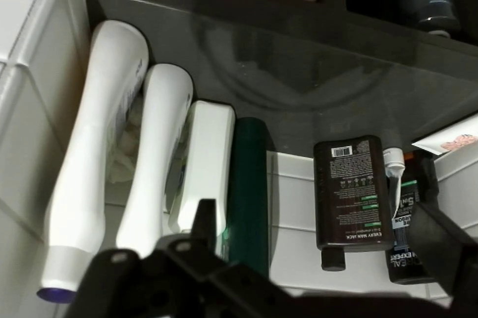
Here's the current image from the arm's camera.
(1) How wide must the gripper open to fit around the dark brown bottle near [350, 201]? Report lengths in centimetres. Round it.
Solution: 8 cm.
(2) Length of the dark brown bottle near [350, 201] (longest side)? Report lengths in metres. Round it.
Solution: 0.14 m.
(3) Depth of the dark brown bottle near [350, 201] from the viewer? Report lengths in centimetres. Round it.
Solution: 42 cm.
